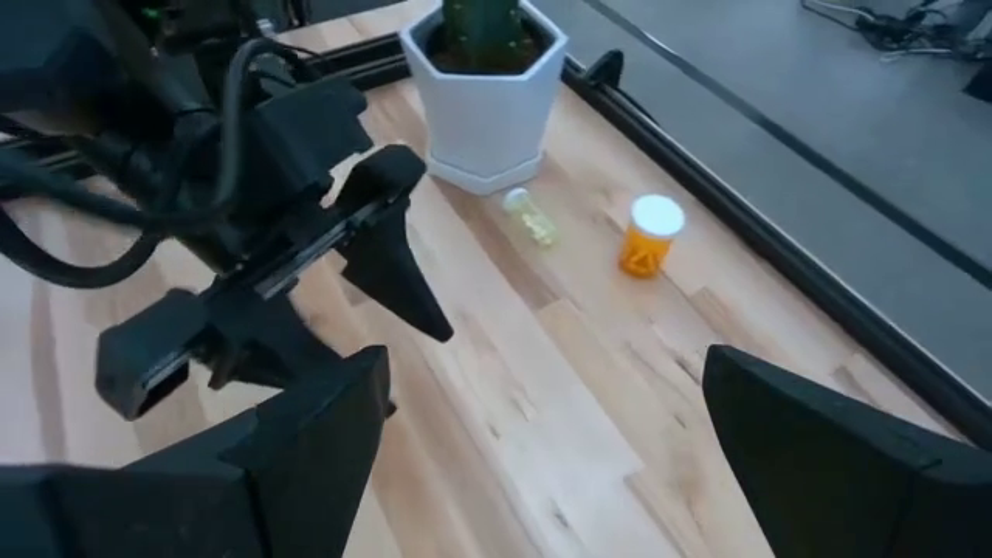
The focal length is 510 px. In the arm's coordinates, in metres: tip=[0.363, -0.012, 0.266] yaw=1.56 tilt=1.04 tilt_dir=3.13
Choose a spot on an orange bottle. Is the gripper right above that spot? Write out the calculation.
Orange bottle: at (656, 225)
Spot straight below the gripper: below the picture
Gap right in the picture ~ 0.112 m
Gap up in the picture ~ 0.243 m
Picture right, in the arm's axes = (cos(yaw), sin(yaw)) = (cos(1.56), sin(1.56)) = (0.011, 1.000)
Picture up, in the arm's axes = (-sin(yaw), cos(yaw)) = (-1.000, 0.011)
Move = gap right * picture right + gap up * picture up = 0.112 * (0.011, 1.000) + 0.243 * (-1.000, 0.011) = (-0.242, 0.115) m
New position = tip + move = (0.363, -0.012) + (-0.242, 0.115) = (0.121, 0.103) m
Length of the move = sqrt((-0.242)**2 + 0.115**2) = 0.268 m
Lined up (within 0.02 m)? 0.268 >= 0.02, so no
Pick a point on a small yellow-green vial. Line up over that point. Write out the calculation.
Small yellow-green vial: at (521, 210)
Spot straight below the gripper: below the picture
Gap right in the picture ~ 0.005 m
Gap up in the picture ~ 0.321 m
Picture right, in the arm's axes = (cos(yaw), sin(yaw)) = (cos(1.56), sin(1.56)) = (0.011, 1.000)
Picture up, in the arm's axes = (-sin(yaw), cos(yaw)) = (-1.000, 0.011)
Move = gap right * picture right + gap up * picture up = 0.005 * (0.011, 1.000) + 0.321 * (-1.000, 0.011) = (-0.321, 0.009) m
New position = tip + move = (0.363, -0.012) + (-0.321, 0.009) = (0.042, -0.003) m
Length of the move = sqrt((-0.321)**2 + 0.009**2) = 0.321 m
Lined up to begin with (within 0.02 m)? 0.321 >= 0.02, so no
